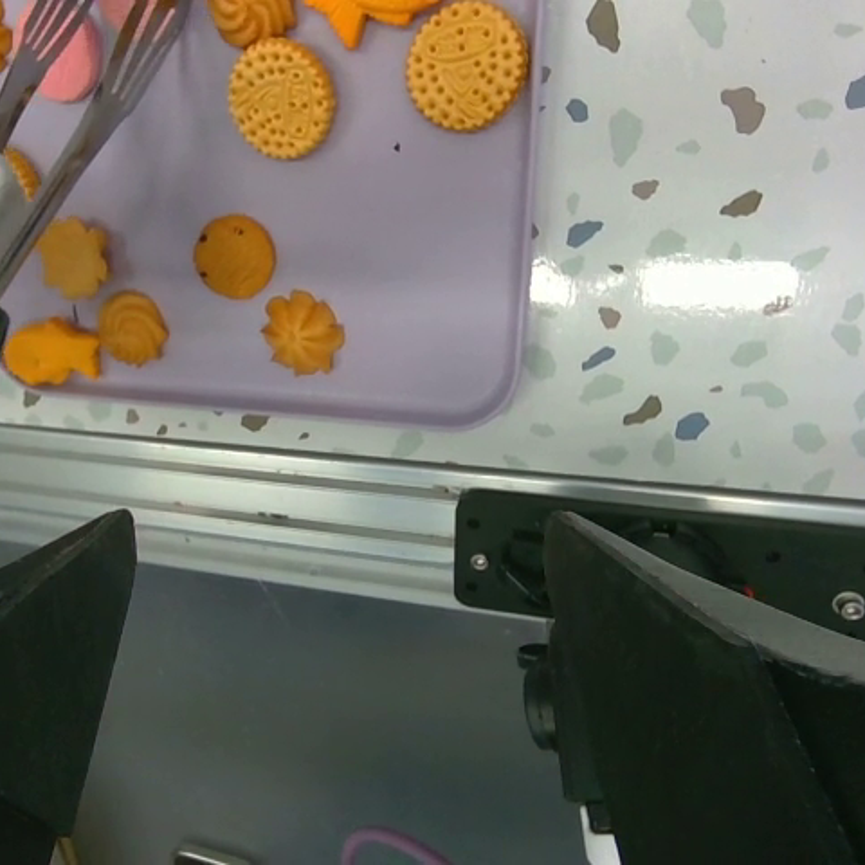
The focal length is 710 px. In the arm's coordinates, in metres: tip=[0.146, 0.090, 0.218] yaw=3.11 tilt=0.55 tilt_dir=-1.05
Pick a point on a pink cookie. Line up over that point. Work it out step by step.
Pink cookie: pixel (71, 80)
Spot straight below the gripper: (478, 311)
Offset right in the image ≈ -0.199 m
Offset up in the image ≈ 0.101 m
Image right, in the arm's axes = (cos(yaw), sin(yaw)) = (cos(3.11), sin(3.11)) = (-1.000, 0.032)
Image up, in the arm's axes = (-sin(yaw), cos(yaw)) = (-0.032, -1.000)
Move = offset right * image right + offset up * image up = -0.199 * (-1.000, 0.032) + 0.101 * (-0.032, -1.000) = (0.196, -0.107) m
New position = tip + move = (0.146, 0.090) + (0.196, -0.107) = (0.342, -0.017) m
Length of the move = sqrt(0.196^2 + (-0.107)^2) = 0.223 m
Lined up already (within 0.02 m)? 0.223 >= 0.02, so no
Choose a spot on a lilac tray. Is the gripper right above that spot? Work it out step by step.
Lilac tray: pixel (399, 220)
Spot straight below the gripper: (478, 311)
Offset right in the image ≈ -0.039 m
Offset up in the image ≈ 0.040 m
Image right, in the arm's axes = (cos(yaw), sin(yaw)) = (cos(3.11), sin(3.11)) = (-1.000, 0.032)
Image up, in the arm's axes = (-sin(yaw), cos(yaw)) = (-0.032, -1.000)
Move = offset right * image right + offset up * image up = -0.039 * (-1.000, 0.032) + 0.040 * (-0.032, -1.000) = (0.038, -0.041) m
New position = tip + move = (0.146, 0.090) + (0.038, -0.041) = (0.184, 0.049) m
Length of the move = sqrt(0.038^2 + (-0.041)^2) = 0.056 m
Lined up (within 0.02 m)? 0.056 >= 0.02, so no
